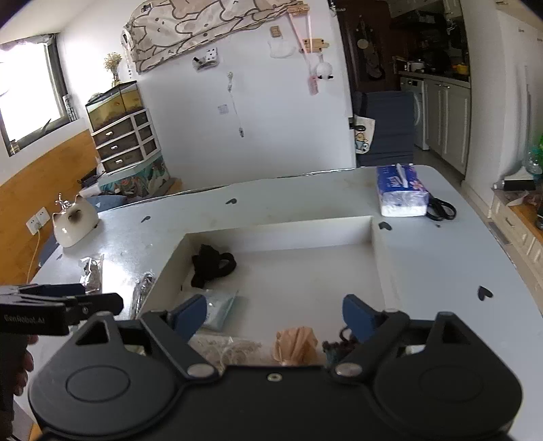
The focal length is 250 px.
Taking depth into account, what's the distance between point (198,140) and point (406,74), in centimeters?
Approx. 255 cm.

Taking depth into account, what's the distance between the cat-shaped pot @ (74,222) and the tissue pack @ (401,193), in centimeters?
Approx. 88 cm.

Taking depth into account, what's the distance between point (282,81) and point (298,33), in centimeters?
Approx. 29 cm.

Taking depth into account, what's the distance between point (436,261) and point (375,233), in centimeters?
Approx. 11 cm.

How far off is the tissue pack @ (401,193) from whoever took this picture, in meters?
Approx. 0.40 m.

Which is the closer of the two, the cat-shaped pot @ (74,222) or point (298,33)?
The cat-shaped pot @ (74,222).

